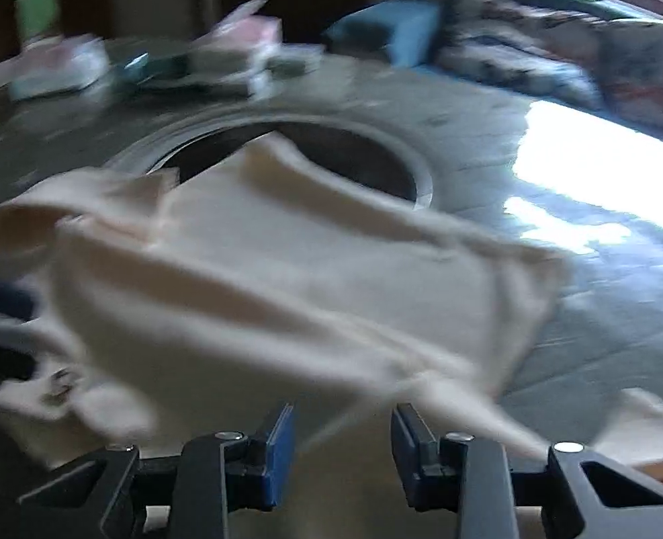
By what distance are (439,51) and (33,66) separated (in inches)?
59.22

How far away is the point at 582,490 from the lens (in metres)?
0.068

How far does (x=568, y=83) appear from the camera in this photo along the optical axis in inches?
59.02

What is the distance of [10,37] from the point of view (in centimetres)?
312.8

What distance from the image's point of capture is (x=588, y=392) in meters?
0.244

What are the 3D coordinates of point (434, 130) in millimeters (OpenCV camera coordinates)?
(105, -145, 493)

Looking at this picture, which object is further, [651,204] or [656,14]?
[656,14]

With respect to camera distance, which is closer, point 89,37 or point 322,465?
point 322,465

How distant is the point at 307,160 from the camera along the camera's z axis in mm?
441

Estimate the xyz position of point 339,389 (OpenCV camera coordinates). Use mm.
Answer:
(3, 50, 205)

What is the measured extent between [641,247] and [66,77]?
696mm

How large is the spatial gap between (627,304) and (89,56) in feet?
2.272

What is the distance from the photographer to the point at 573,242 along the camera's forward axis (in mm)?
353

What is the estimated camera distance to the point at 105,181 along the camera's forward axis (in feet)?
1.228

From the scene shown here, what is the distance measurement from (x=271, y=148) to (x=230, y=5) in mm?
2478

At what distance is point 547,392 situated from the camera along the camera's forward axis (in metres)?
0.245
